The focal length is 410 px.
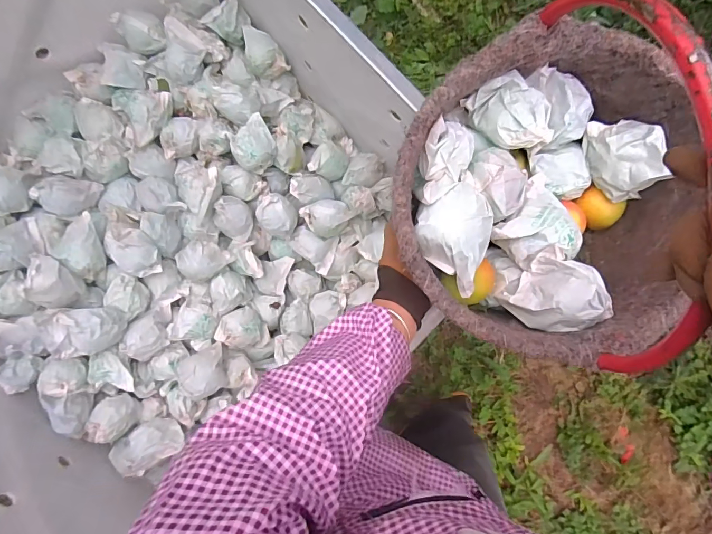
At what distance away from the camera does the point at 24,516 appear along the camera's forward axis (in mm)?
772

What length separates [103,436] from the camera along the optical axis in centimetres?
95.9

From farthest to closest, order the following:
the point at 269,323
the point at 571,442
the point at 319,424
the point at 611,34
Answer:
the point at 571,442, the point at 269,323, the point at 611,34, the point at 319,424

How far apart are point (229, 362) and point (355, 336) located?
70.0 centimetres

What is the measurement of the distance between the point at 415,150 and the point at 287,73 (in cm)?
76.5

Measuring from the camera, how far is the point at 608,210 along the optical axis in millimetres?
575

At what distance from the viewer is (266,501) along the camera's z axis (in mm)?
248

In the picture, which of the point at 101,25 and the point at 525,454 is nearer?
the point at 101,25

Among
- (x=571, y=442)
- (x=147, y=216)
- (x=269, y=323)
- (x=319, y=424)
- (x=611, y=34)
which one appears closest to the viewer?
(x=319, y=424)

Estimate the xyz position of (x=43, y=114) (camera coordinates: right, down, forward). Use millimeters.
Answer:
(-731, -358, 1003)

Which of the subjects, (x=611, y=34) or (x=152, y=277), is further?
(x=152, y=277)

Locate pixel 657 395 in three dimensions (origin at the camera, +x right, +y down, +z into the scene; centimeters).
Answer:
(109.3, 46.4, 142.6)

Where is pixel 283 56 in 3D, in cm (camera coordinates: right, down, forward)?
(-17.6, -52.0, 102.2)

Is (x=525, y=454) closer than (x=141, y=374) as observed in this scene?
No

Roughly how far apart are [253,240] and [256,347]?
0.276 meters

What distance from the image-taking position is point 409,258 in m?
0.452

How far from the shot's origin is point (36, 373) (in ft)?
3.162

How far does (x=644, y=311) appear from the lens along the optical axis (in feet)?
1.563

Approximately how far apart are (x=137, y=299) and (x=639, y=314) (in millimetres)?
992

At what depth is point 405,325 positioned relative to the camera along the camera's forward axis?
474 millimetres

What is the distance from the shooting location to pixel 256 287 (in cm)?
109.7

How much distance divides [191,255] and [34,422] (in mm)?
482

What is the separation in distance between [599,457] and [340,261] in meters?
1.156
